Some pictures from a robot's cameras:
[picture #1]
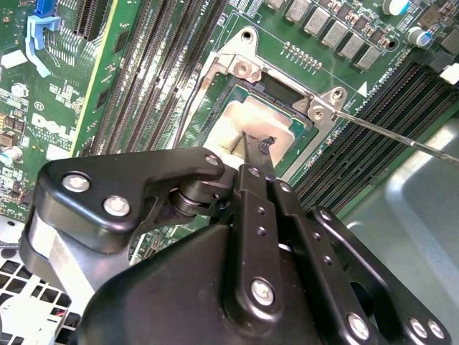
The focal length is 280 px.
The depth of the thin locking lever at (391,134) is 11.3 cm.
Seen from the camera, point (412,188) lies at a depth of 16.5 cm.
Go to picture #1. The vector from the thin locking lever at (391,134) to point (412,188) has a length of 7.2 cm.
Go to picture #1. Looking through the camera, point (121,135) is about 16.2 cm away.
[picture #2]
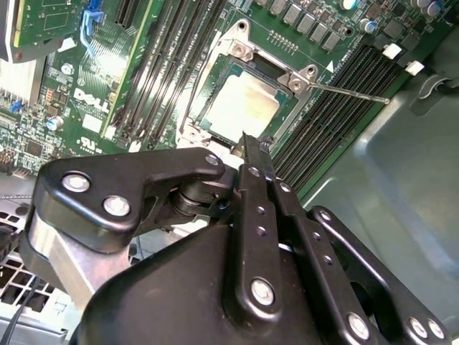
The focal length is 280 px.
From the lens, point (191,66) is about 19.3 cm away.
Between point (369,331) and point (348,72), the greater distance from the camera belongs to point (348,72).
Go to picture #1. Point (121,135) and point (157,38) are 5.7 cm apart.
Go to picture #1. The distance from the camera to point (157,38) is 13.4 cm.
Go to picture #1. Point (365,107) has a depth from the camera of 15.2 cm.
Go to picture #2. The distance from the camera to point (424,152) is 16.9 cm.
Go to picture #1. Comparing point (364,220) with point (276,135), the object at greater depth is point (364,220).
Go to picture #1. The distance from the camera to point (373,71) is 14.2 cm.
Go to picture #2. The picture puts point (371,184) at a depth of 19.2 cm.
